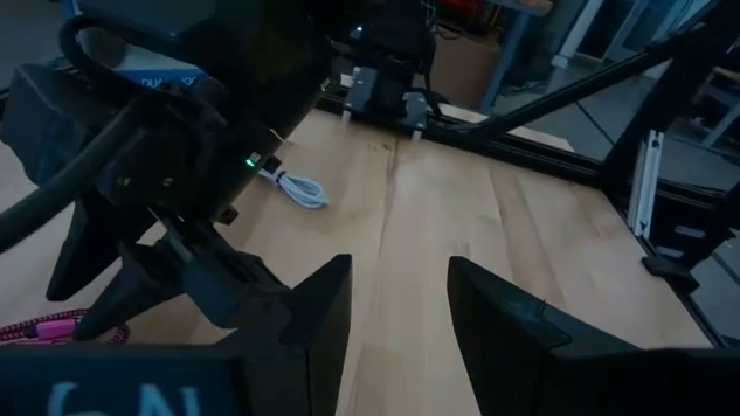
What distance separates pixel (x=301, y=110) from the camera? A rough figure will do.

~21 cm

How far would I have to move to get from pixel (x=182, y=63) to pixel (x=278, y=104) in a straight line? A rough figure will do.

~34 cm

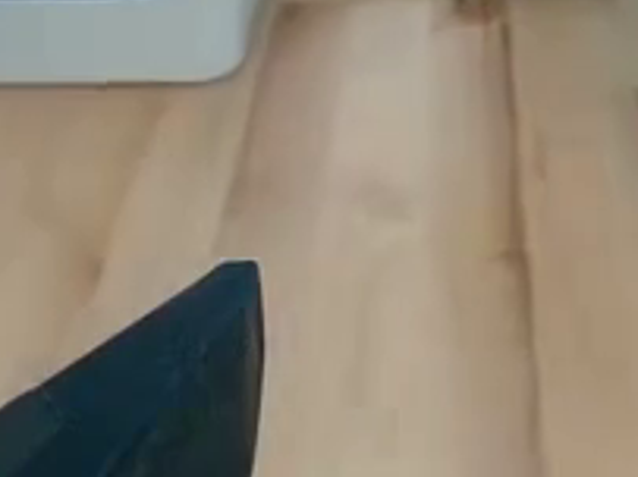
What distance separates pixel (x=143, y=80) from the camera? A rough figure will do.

~55 cm

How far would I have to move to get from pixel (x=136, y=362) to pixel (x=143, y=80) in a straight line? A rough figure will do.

~48 cm

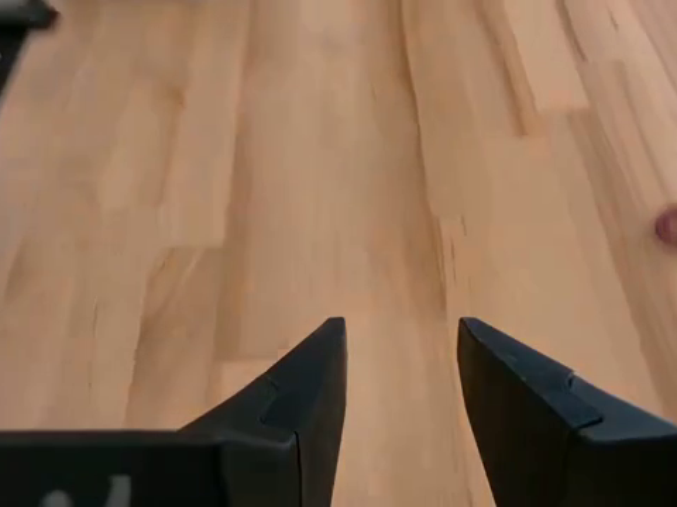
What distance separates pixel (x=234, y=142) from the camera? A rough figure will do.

~34 cm

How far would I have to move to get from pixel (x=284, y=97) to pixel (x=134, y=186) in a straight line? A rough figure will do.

~13 cm

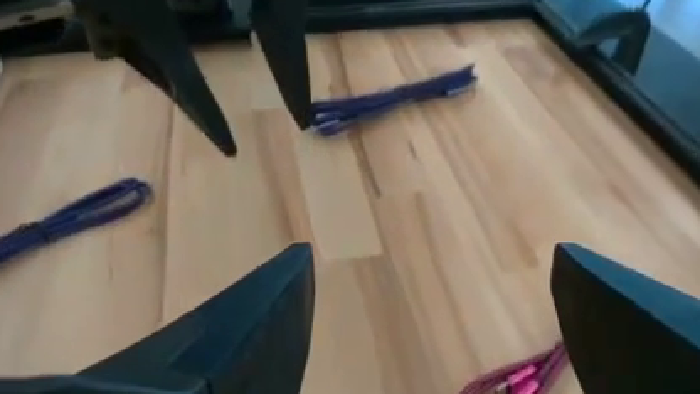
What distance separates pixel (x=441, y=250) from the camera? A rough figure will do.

~35 cm

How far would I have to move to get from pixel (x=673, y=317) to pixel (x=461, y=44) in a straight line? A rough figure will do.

~52 cm

